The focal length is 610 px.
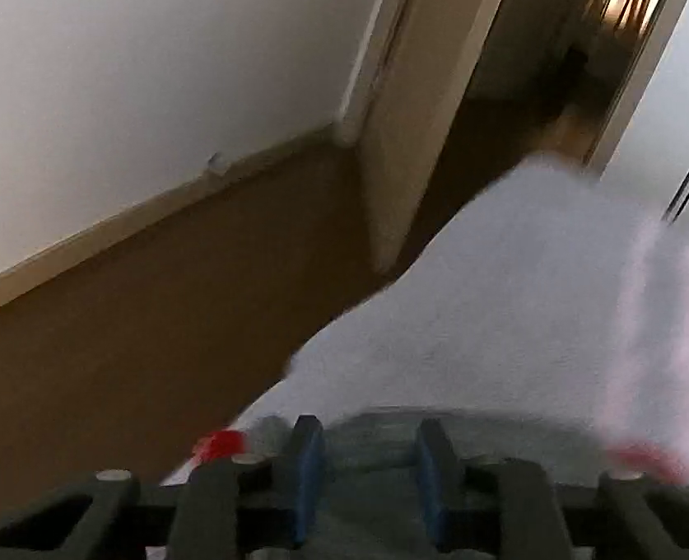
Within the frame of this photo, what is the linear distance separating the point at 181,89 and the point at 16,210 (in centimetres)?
48.8

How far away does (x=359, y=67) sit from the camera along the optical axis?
2062 millimetres

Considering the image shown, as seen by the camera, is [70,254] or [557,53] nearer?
[70,254]

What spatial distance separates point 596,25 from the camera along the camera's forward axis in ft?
10.919

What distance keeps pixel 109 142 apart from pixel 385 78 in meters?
1.037

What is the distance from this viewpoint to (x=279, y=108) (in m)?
1.794

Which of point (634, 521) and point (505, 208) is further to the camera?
point (505, 208)

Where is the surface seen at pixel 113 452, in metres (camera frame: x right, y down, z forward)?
(-0.438, 0.322, 1.068)

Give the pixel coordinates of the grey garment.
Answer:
(371, 501)

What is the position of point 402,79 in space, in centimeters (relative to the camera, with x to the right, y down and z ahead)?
(17.1, -60.8, 178.8)

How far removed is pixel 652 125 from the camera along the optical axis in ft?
5.419

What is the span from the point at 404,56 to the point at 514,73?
1.611 meters

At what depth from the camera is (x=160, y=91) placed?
132.0 cm

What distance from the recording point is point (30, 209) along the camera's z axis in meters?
1.177

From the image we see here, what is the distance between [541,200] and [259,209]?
3.504ft

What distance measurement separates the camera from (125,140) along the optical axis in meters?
1.321

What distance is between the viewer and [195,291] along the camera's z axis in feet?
4.801

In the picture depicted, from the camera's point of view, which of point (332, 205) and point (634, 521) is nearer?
point (634, 521)
